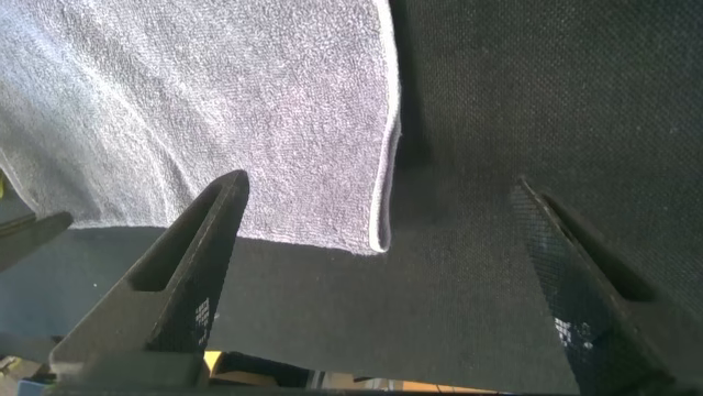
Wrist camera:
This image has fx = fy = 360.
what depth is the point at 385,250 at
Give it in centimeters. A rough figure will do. Depth: 22 cm.
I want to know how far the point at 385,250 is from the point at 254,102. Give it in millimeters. About 117 mm, straight-line.
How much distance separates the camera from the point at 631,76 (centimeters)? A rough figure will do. It's about 15 cm away.
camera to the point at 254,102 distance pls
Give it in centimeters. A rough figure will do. Roughly 20 cm from the viewpoint.
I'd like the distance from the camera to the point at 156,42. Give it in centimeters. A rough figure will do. About 20 cm from the camera.
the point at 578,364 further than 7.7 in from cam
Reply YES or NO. NO
